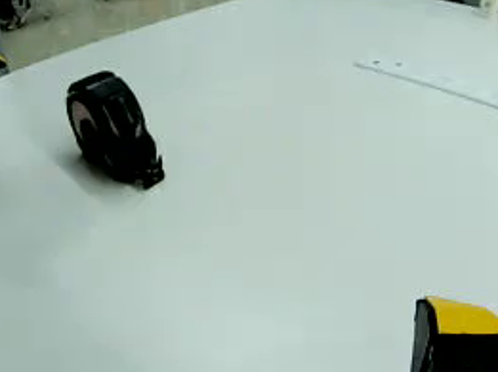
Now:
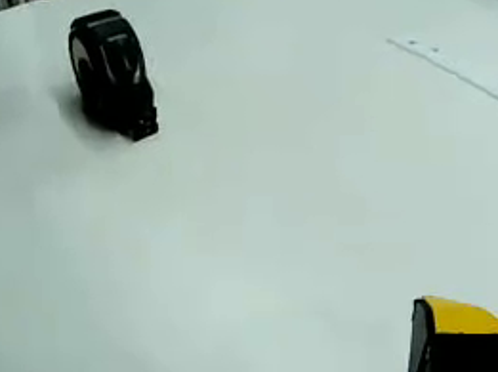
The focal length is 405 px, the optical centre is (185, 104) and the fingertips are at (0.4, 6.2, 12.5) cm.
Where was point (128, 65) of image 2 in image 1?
[132, 120]
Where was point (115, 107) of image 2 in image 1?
[121, 161]
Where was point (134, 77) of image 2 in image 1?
[136, 131]
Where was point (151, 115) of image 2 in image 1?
[157, 164]
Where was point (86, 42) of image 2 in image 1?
[88, 104]
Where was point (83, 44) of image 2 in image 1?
[84, 106]
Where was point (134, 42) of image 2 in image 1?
[132, 99]
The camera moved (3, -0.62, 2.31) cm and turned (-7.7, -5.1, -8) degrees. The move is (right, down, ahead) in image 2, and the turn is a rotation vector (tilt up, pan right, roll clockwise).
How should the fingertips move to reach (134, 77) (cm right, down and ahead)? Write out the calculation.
Match in image 1: (136, 131)
Lens distortion: small
Corrected for the turn = (136, 131) rotated by (7.7, 5.1, 8) degrees = (173, 72)
Shift in x = 173 - 134 = 39 px
Pixels from centre = 173 - 185 = -12 px
Depth = (focal length × move right - pixels from centre × move ahead) / shift = (405 × 3 - (-12) × 2.31) / 39 = (1215 - (-27.72)) / 39 = 1242.72 / 39 = 31.9 cm
Right of the camera = (x - centre x) × depth / focal length = (134 - 185) × 31.9 / 405 = -4.0 cm
Down from the camera = (y - centre y) × depth / focal length = (77 - 104) × 31.9 / 405 = -2.1 cm
From the fingertips = (right, down, depth) - fingertips = (-4.0, -2.1, 31.9) - (0.4, 6.2, 12.5) = (-4.4, -8.3, 19.4) cm
Would closing now pinch that exact spot? no
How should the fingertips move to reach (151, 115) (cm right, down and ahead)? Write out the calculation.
Match in image 1: (157, 164)
Lens distortion: small
Corrected for the turn = (157, 164) rotated by (7.7, 5.1, 8) degrees = (189, 107)
Shift in x = 189 - 151 = 38 px
Pixels from centre = 189 - 185 = 4 px
Depth = (focal length × move right - pixels from centre × move ahead) / shift = (405 × 3 - 4 × 2.31) / 38 = (1215 - 9.24) / 38 = 1205.76 / 38 = 31.7 cm
Right of the camera = (x - centre x) × depth / focal length = (151 - 185) × 31.7 / 405 = -2.7 cm
Down from the camera = (y - centre y) × depth / focal length = (115 - 104) × 31.7 / 405 = 0.9 cm
From the fingertips = (right, down, depth) - fingertips = (-2.7, 0.9, 31.7) - (0.4, 6.2, 12.5) = (-3.1, -5.3, 19.2) cm
Would closing now pinch that exact spot? no
